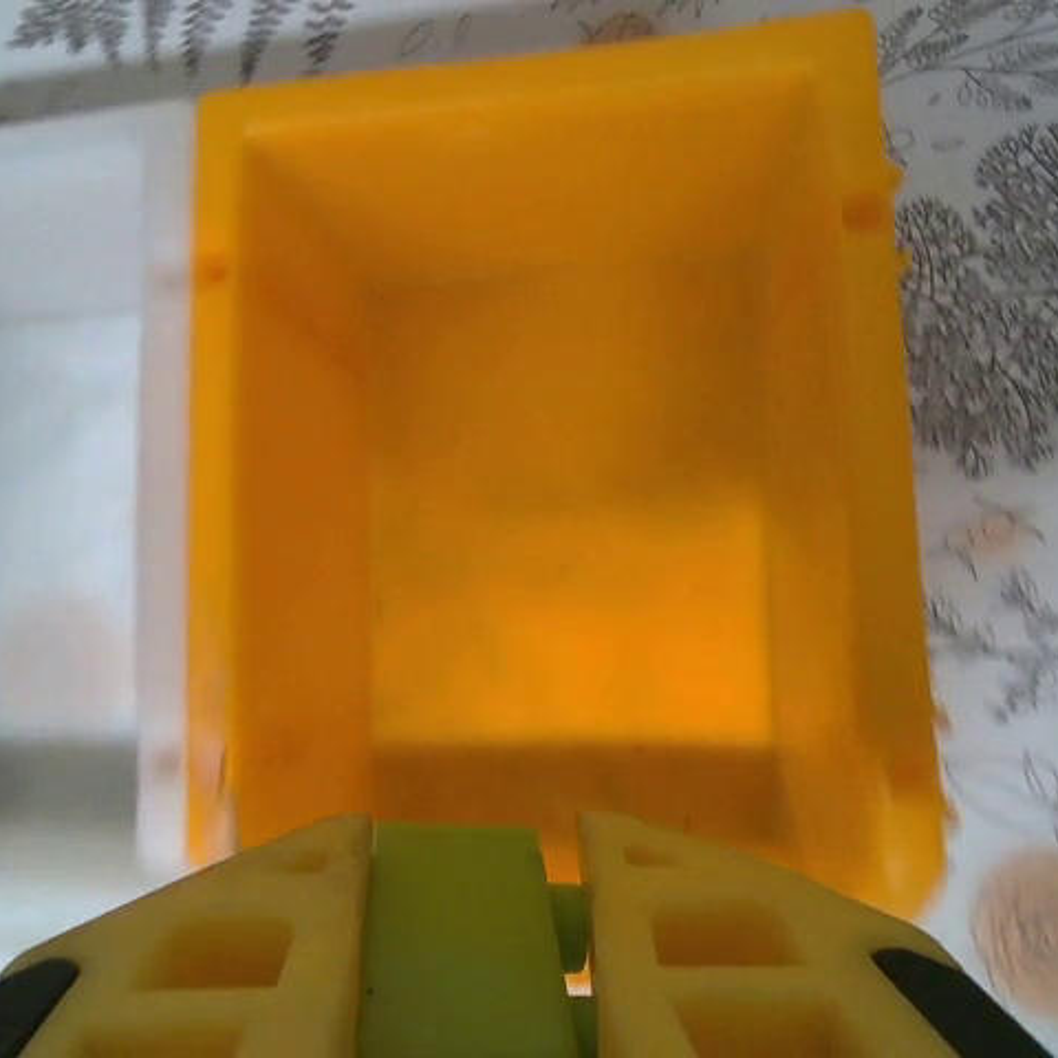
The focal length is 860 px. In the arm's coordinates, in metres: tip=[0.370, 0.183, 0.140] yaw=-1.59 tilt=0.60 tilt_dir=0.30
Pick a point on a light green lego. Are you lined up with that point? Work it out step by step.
Light green lego: pixel (450, 953)
Where the gripper would land if lowered vertically: (471, 856)
Gap right in the image ≈ 0.004 m
Gap up in the image ≈ 0.000 m
Image right, in the arm's axes = (cos(yaw), sin(yaw)) = (cos(-1.59), sin(-1.59)) = (-0.019, -1.000)
Image up, in the arm's axes = (-sin(yaw), cos(yaw)) = (1.000, -0.019)
Move = gap right × image right + gap up × image up = 0.004 × (-0.019, -1.000) + 0.000 × (1.000, -0.019) = (0.000, -0.004) m
Target = tip + move = (0.370, 0.183) + (0.000, -0.004) = (0.370, 0.179) m
Length of the move = √(0.000² + (-0.004)²) = 0.004 m
Lined up (within 0.02 m)? 0.004 < 0.02, so yes
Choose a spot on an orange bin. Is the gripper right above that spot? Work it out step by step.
Orange bin: pixel (267, 508)
Where the gripper would land if lowered vertically: (471, 856)
Gap right in the image ≈ -0.050 m
Gap up in the image ≈ 0.048 m
Image right, in the arm's axes = (cos(yaw), sin(yaw)) = (cos(-1.59), sin(-1.59)) = (-0.019, -1.000)
Image up, in the arm's axes = (-sin(yaw), cos(yaw)) = (1.000, -0.019)
Move = gap right × image right + gap up × image up = -0.050 × (-0.019, -1.000) + 0.048 × (1.000, -0.019) = (0.049, 0.049) m
Target = tip + move = (0.370, 0.183) + (0.049, 0.049) = (0.419, 0.232) m
Length of the move = √(0.049² + 0.049²) = 0.069 m
Lined up (within 0.02 m)? 0.069 ≥ 0.02, so no
